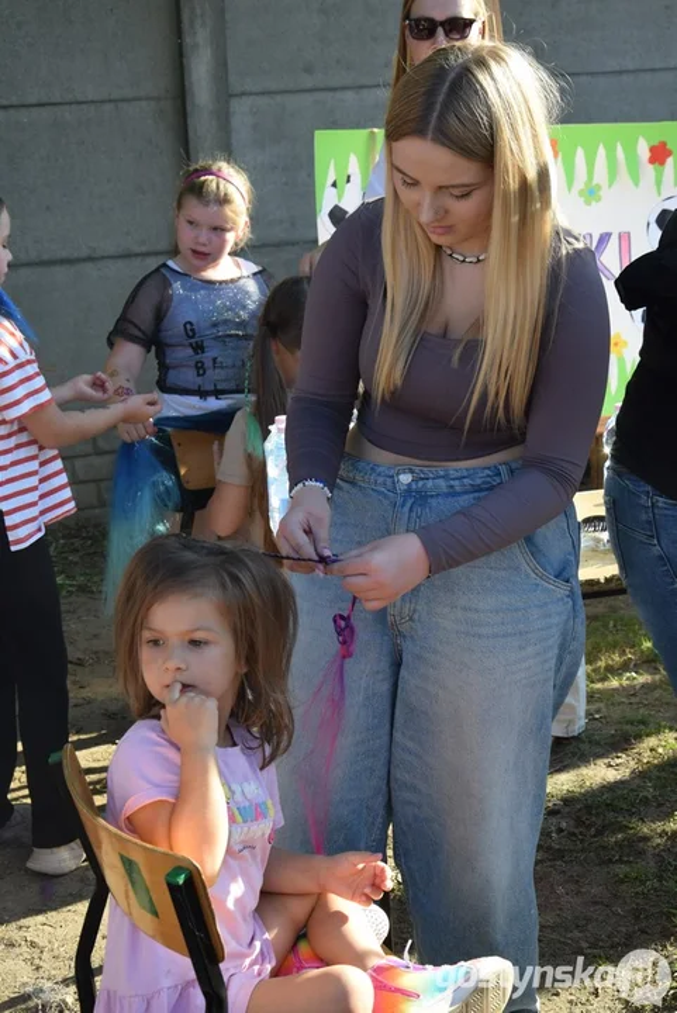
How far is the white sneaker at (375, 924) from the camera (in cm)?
208.8
